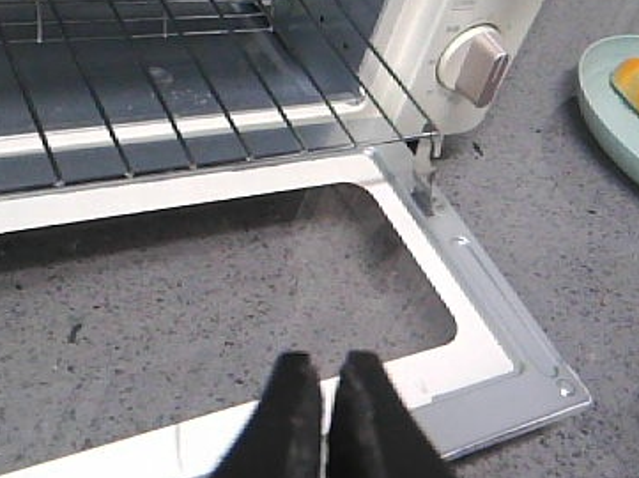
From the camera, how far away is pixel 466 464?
1.135 feet

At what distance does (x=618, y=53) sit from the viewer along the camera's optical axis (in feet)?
1.92

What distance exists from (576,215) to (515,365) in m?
0.16

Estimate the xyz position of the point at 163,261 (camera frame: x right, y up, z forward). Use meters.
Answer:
(-0.066, -0.009, 0.371)

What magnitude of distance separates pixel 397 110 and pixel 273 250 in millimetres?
90

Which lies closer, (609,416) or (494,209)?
(609,416)

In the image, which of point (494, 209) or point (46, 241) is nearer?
point (46, 241)

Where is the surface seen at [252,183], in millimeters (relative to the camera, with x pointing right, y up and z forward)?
(-28, 24, 368)

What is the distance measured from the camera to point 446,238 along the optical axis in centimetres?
38.1

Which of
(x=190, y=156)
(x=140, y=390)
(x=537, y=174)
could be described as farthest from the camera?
(x=537, y=174)

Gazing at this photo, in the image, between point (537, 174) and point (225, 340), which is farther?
point (537, 174)

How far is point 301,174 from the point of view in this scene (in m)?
0.39

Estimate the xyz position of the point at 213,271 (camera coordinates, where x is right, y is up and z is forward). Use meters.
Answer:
(-0.045, -0.014, 0.374)

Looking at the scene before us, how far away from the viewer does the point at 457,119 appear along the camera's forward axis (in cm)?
43.5

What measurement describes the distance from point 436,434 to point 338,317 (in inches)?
3.06

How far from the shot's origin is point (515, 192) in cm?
47.6

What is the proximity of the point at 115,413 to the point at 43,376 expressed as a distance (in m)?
0.03

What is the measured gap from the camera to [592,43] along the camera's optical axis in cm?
62.4

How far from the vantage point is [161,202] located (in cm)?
34.5

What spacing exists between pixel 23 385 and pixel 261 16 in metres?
0.27

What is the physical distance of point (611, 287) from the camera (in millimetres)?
439

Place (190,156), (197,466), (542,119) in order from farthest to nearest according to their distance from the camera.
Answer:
(542,119) > (190,156) > (197,466)

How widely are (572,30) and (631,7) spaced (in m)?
0.09
